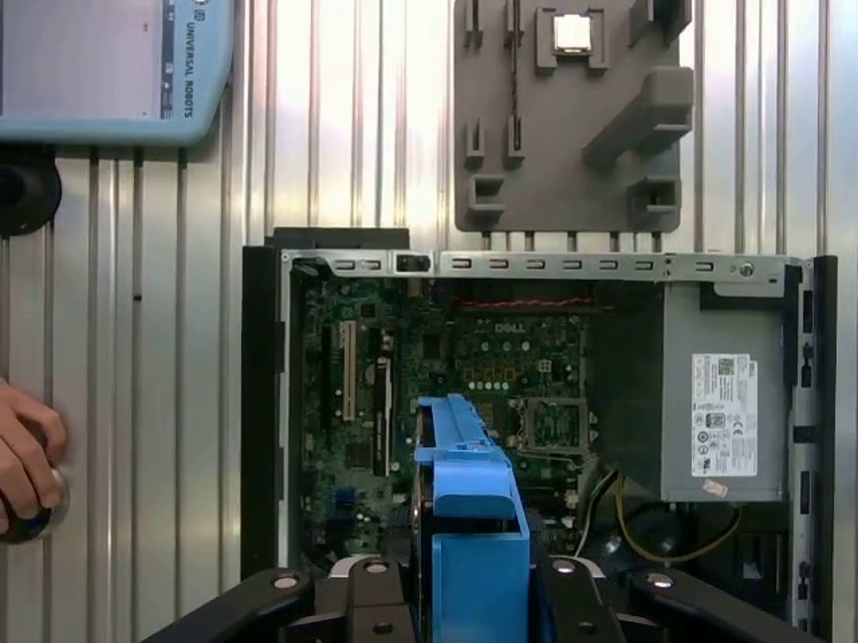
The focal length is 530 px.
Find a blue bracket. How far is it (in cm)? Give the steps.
Location: (480, 569)
Edge pixels: (439, 523), (525, 515)
Size in pixels = √((525 − 439)² + (523 − 515)²) = 86 px
Physical size ≈ 2.0 cm
Distance from the camera = focal length × physical size / size in pixels = 530 × 2.0 / 86 = 12.3 cm
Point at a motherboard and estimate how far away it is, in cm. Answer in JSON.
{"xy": [389, 342], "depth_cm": 40.6}
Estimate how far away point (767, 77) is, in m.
0.498
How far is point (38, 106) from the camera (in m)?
0.458
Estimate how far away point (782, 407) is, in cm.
33.4
